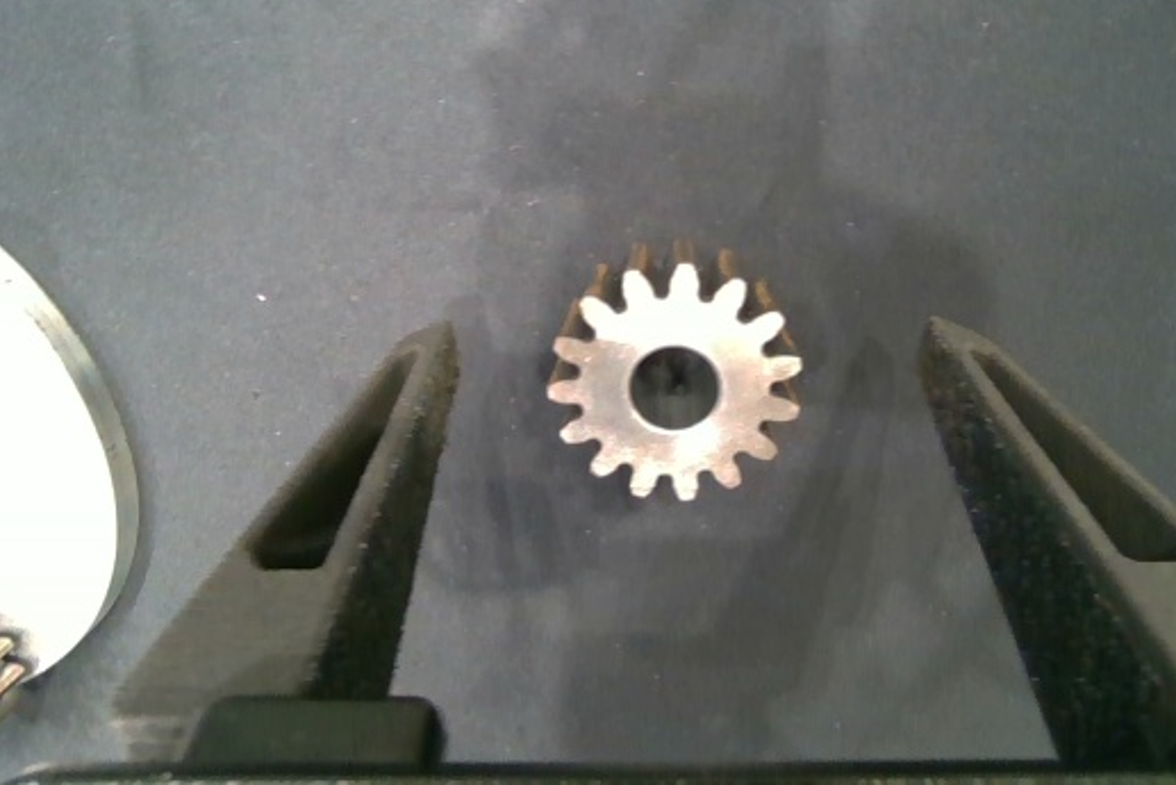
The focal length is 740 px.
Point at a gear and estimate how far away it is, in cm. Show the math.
Location: (688, 326)
Edges: (575, 367), (788, 378)
Size in pixels = sqrt((788 - 575)^2 + (378 - 367)^2) = 213 px
Real size: about 3.5 cm
Distance = focal length * real size / size in pixels = 740 * 3.5 / 213 = 12.2 cm
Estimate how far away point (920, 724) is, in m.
0.177
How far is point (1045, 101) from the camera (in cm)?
12.7
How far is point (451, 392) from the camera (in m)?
0.124
